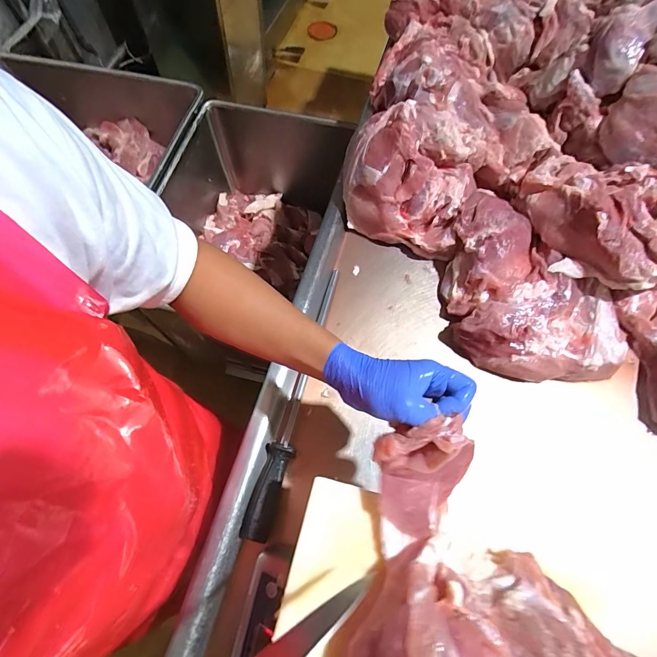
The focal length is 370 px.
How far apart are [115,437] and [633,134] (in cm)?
76.1

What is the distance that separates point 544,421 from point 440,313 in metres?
0.229

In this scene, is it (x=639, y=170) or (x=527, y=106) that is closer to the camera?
(x=639, y=170)

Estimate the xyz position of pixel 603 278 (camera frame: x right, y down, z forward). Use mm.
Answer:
(396, -72, 529)

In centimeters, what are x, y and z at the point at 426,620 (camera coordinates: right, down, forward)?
(7.6, 22.6, 28.4)

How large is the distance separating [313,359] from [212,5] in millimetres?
1478

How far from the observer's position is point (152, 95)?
1.051m

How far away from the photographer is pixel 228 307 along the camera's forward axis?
0.391 meters

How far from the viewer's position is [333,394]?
1.802ft

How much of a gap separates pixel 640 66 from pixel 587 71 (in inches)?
3.26

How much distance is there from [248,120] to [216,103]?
151 mm

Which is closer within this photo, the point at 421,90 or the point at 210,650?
the point at 210,650

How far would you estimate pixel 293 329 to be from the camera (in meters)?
0.380

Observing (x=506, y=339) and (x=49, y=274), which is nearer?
(x=49, y=274)

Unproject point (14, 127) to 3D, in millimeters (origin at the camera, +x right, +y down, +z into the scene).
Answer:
(-158, -101, 186)

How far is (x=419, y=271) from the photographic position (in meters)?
0.633

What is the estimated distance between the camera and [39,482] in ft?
0.625

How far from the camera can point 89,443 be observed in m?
0.212

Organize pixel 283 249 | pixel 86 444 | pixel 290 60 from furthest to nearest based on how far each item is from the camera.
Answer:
pixel 290 60, pixel 283 249, pixel 86 444

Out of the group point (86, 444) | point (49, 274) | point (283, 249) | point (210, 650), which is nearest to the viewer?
point (49, 274)

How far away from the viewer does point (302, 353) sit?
37.7 centimetres

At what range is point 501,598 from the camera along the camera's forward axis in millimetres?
307

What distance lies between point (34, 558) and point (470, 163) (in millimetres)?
720
